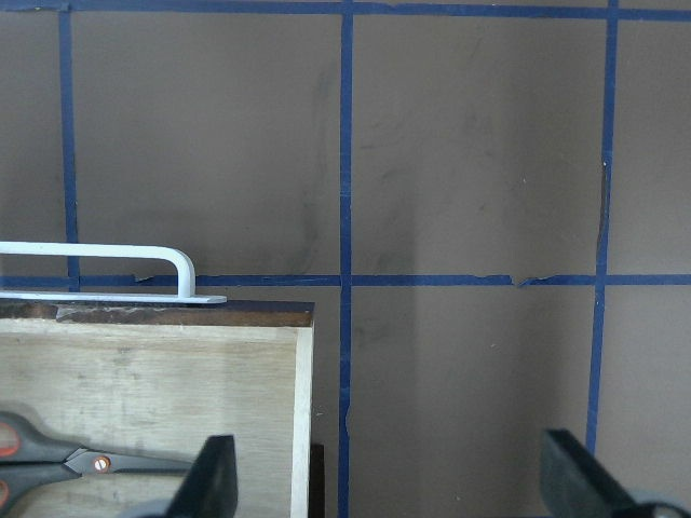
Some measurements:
How far is the handle at (19, 479) in front of your fingers, counting only the direction they point (mm)? A rough figure will do. Digits only. 161
Tell me the sideways offset of the handle at (19, 479) relative to the end effector. Give it in mm. A rough figure will do. Digits only. Count right as positive. -230
From the gripper's perspective, how far above or below its aim is the handle at (19, 479) (mm)? A rough figure will do. Digits only. Count down as positive. 103
